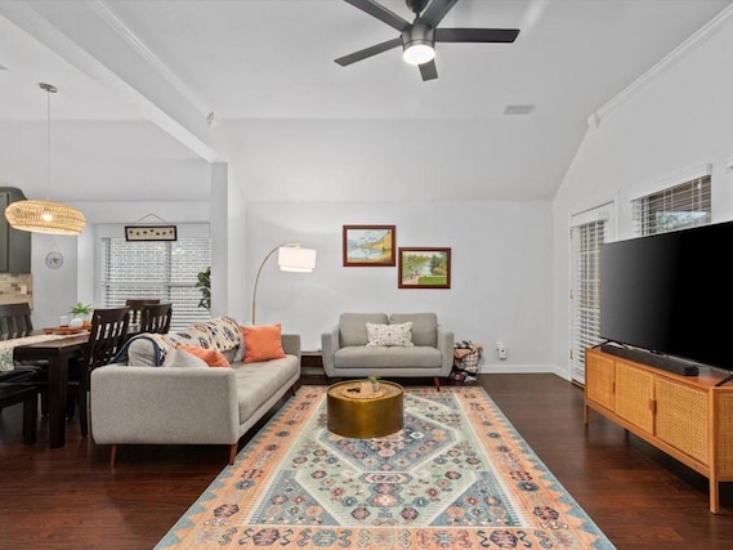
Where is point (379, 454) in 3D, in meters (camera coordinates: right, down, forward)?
(0.10, 1.28, 3.01)

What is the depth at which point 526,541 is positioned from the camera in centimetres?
199

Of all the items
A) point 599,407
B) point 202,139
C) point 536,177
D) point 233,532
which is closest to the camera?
point 233,532

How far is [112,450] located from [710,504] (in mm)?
3690

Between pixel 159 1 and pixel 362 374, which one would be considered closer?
pixel 159 1

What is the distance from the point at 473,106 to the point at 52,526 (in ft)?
14.6

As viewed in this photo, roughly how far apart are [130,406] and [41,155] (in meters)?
4.32

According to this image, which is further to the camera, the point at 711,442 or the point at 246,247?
the point at 246,247

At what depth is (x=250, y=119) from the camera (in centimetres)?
471

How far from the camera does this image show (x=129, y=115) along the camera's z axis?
455 centimetres

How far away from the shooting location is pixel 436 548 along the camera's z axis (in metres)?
1.96

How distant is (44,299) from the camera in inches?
247

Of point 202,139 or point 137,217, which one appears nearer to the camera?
point 202,139

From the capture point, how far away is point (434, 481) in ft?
8.50

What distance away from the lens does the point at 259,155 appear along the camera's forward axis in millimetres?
5176

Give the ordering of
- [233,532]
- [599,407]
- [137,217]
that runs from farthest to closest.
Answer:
[137,217]
[599,407]
[233,532]

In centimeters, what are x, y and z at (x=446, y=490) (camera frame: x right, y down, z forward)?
(47, 127, 248)

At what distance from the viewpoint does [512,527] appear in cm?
210

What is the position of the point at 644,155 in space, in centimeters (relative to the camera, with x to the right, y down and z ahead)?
(244, -105, 362)

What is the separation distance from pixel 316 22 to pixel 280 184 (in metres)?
2.96

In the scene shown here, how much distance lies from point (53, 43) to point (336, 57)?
1785mm

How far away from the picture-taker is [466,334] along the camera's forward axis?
5759 millimetres

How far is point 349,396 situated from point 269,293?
292 cm
